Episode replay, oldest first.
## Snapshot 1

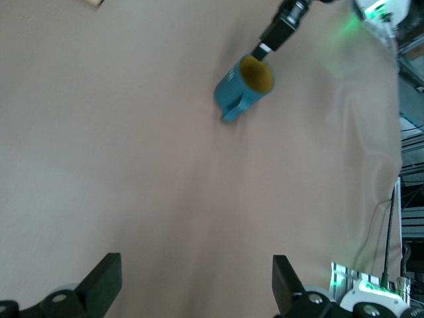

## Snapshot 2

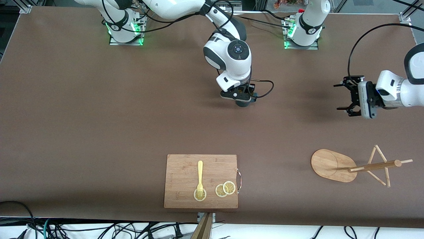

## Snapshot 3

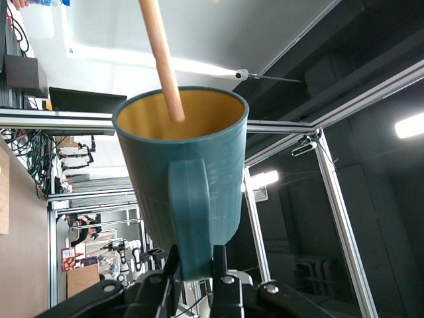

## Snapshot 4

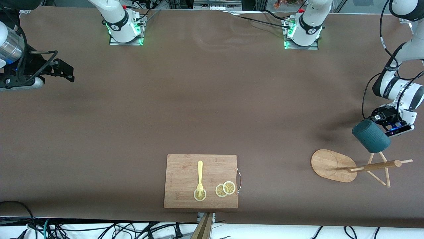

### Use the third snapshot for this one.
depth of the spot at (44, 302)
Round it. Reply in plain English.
141 centimeters, roughly.

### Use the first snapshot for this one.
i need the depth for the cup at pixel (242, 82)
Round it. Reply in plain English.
I'd estimate 43 centimeters.

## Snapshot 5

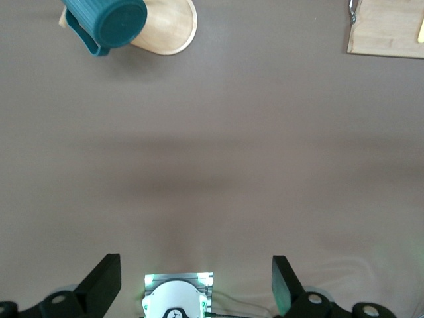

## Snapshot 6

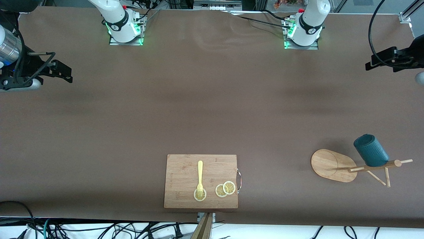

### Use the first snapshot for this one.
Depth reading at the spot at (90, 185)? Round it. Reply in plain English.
Close to 37 centimeters.

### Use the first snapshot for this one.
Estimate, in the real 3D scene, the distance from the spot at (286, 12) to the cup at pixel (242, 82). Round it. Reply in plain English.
I get 12 centimeters.

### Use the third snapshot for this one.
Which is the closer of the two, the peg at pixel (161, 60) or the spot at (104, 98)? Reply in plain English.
The peg at pixel (161, 60), by the look of it.

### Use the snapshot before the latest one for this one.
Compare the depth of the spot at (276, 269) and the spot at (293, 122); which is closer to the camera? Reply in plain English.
The spot at (276, 269).

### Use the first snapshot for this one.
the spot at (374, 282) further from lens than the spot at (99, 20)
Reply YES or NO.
YES

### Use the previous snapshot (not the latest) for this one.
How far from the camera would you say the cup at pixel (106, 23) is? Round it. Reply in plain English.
Its depth is about 29 centimeters.

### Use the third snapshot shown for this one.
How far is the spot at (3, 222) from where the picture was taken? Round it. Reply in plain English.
About 71 centimeters from the camera.

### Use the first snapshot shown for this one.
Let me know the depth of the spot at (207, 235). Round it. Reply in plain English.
About 43 centimeters from the camera.

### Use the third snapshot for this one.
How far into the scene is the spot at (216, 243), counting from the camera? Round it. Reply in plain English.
17 centimeters, roughly.

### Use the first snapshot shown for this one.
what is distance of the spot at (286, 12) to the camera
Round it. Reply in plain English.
The depth is 39 centimeters.

